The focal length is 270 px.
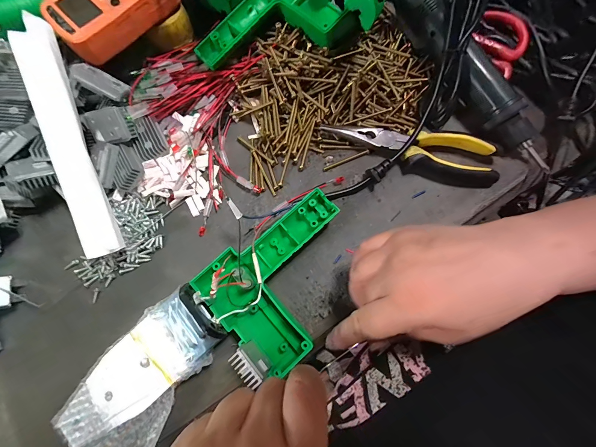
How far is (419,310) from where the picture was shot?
6.44 inches

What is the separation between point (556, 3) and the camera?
0.343 m

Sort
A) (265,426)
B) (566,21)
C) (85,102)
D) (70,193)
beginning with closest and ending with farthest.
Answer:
(265,426), (70,193), (85,102), (566,21)

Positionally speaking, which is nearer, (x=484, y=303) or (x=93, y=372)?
(x=484, y=303)

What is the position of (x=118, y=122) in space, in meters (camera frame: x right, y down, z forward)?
(-0.182, -0.103, 0.279)

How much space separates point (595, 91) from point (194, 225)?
46.6cm

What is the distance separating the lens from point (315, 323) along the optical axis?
0.876ft

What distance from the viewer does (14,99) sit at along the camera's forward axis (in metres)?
0.277

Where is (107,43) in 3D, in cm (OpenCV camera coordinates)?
(-19.5, -18.4, 28.1)

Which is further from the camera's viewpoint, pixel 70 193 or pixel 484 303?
pixel 70 193

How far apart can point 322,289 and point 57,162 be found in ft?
0.920

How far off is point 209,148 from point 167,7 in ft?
0.520

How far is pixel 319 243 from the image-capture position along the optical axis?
28.6cm

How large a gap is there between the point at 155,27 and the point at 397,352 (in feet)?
1.385

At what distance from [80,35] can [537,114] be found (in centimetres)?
51.2

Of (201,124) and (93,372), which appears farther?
(201,124)

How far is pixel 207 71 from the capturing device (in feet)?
1.021

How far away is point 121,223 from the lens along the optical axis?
0.924 feet

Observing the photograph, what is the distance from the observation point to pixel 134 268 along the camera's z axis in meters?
0.279

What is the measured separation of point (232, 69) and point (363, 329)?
30.0 centimetres

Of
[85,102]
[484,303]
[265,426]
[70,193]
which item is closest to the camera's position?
[265,426]

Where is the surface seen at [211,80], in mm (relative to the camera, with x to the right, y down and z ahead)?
(-100, -164, 315)

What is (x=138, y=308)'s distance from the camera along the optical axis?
0.280 metres
